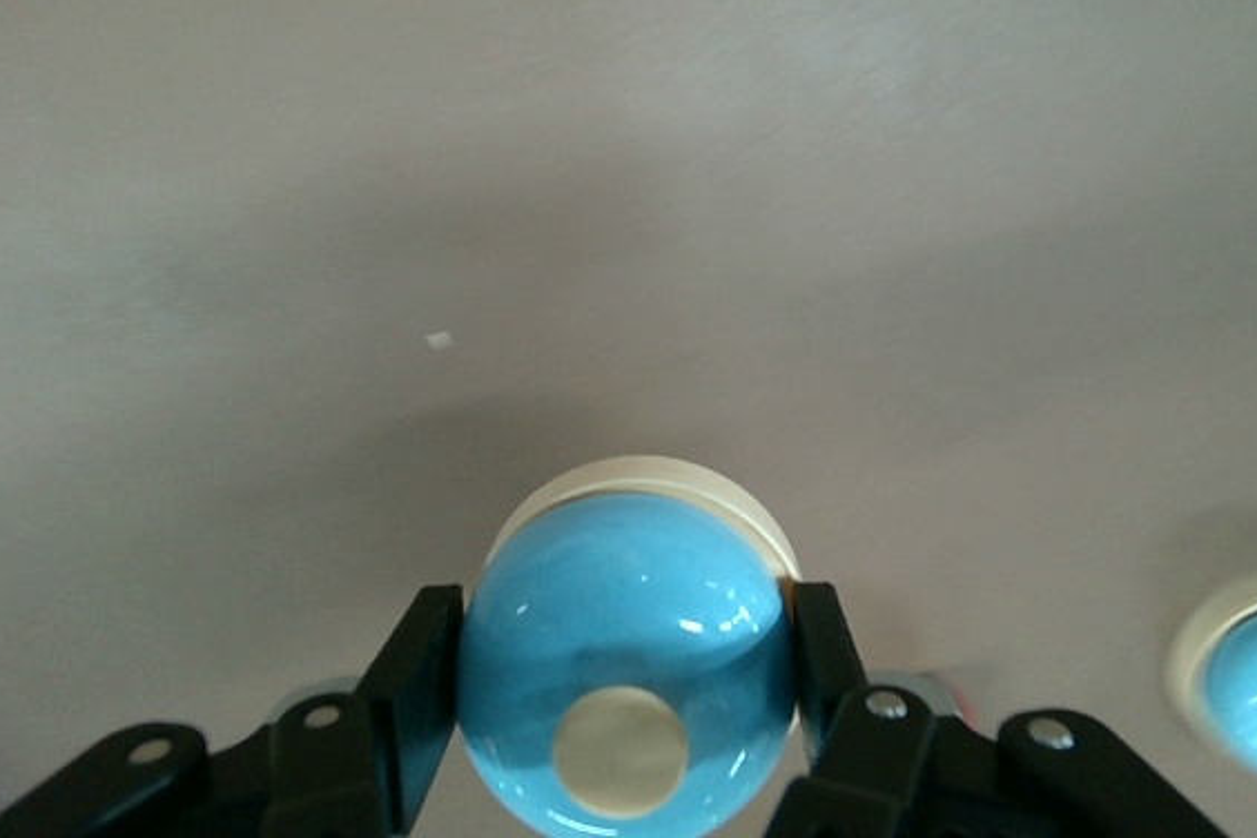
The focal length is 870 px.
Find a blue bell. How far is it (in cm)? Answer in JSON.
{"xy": [622, 671], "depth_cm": 12.5}
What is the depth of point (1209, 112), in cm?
27.7
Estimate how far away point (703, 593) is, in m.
0.13
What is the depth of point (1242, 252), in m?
0.29
